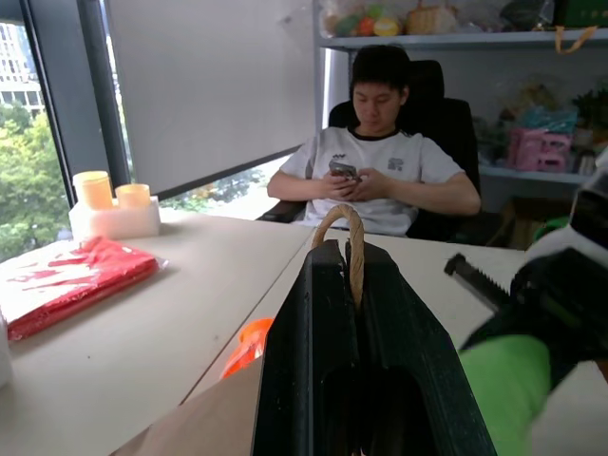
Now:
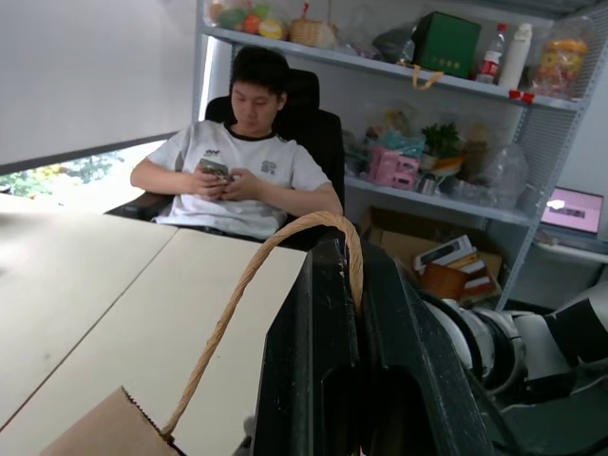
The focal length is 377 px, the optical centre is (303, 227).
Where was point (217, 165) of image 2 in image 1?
[345, 167]
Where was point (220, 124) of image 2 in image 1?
[344, 129]
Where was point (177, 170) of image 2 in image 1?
[307, 178]
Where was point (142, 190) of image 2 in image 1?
[277, 199]
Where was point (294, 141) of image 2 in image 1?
[419, 134]
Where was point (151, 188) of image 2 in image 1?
[286, 197]
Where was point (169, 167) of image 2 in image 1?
[300, 176]
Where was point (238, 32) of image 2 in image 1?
[354, 37]
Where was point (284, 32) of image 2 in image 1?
[400, 27]
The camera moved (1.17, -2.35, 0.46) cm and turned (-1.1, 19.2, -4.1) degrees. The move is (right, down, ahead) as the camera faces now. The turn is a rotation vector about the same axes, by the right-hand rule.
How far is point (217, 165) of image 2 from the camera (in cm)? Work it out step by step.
Same point in image 1: (345, 167)
Lens distortion: small
Corrected for the turn = (345, 167) rotated by (1.1, -19.2, 4.1) degrees = (222, 157)
Parallax in y = 157 - 165 = -8 px, too small to triangulate
Depth by eye ≈ 107.8 cm
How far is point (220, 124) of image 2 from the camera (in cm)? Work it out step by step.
Same point in image 1: (344, 129)
Lens distortion: small
Corrected for the turn = (344, 129) rotated by (1.1, -19.2, 4.1) degrees = (223, 118)
Parallax in y = 118 - 124 = -6 px, too small to triangulate
Depth by eye ≈ 125.3 cm
